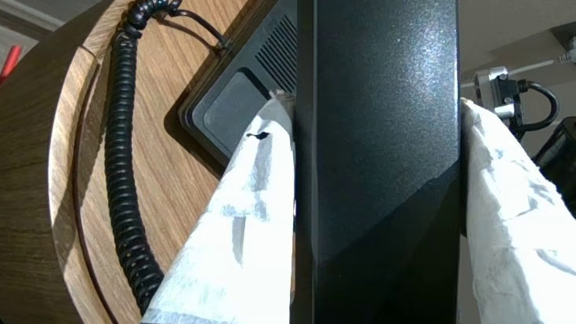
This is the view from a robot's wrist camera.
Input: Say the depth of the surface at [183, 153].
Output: 39.5 centimetres
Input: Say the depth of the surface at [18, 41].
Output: 90.8 centimetres
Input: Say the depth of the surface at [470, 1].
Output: 66.7 centimetres
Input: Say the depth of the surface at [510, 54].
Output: 81.1 centimetres
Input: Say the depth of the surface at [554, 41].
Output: 76.2 centimetres
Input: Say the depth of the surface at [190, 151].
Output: 39.7 centimetres
